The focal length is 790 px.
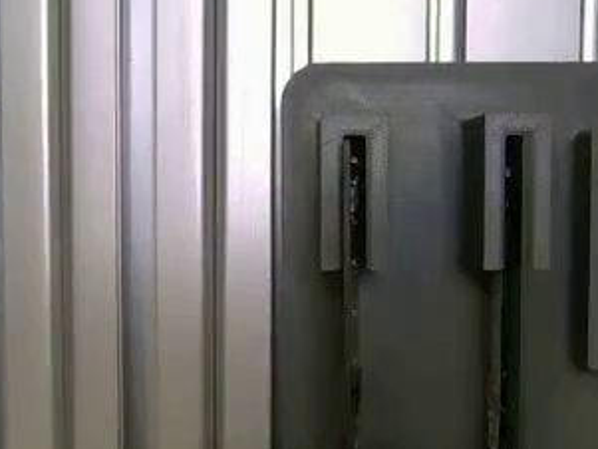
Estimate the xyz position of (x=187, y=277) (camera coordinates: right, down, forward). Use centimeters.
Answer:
(-2.9, 1.4, 20.5)

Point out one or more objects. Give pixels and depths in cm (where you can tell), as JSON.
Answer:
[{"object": "ram", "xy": [356, 297]}, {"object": "tray", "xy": [424, 336], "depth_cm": 19.7}]

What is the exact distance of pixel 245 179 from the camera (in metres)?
0.204

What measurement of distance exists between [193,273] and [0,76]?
0.071 m

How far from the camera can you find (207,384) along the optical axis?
20.6 cm

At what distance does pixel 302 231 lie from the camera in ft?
0.651

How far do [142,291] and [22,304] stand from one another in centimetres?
3.1

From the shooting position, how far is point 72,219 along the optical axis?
0.204 metres

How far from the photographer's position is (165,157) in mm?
204

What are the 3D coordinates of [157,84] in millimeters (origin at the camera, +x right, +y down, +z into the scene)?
(-37, -36, 203)

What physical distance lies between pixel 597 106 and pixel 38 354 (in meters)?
0.157

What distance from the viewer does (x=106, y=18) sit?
0.203 metres

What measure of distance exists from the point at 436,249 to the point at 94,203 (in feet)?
0.292

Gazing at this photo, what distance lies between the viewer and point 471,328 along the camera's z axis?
0.647 ft

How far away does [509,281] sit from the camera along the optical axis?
178 millimetres
